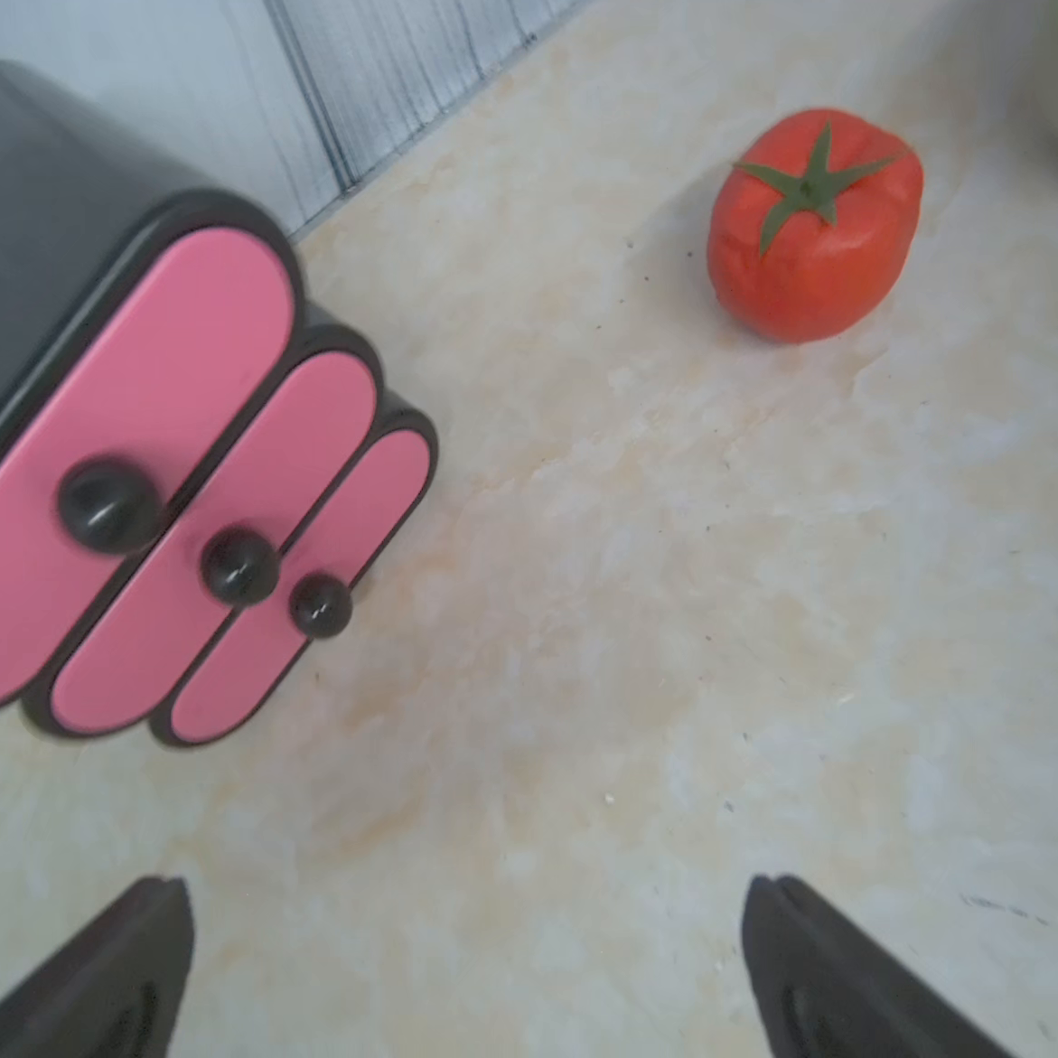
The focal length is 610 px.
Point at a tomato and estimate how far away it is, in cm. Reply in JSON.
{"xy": [816, 212], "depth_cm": 21.7}
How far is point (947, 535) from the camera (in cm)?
22.6
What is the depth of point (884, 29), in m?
0.293
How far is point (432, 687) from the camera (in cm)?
28.6
